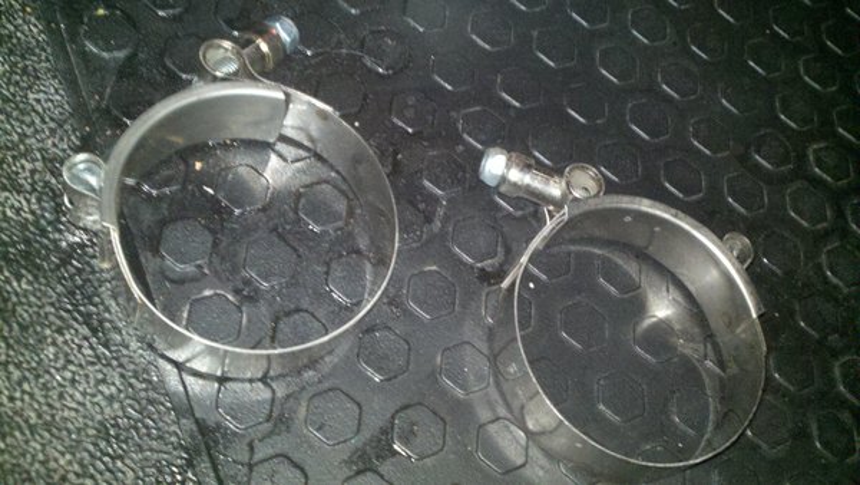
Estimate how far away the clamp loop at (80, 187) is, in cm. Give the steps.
Endpoints: (84, 152), (81, 227)
True size ≈ 2.2 cm
Size in the image = √((84 − 81)² + (227 − 152)²) = 75 px
Focal length ≈ 870 px
Depth = focal length × true size ÷ size in the image = 870 × 2.2 ÷ 75 = 25.5 cm
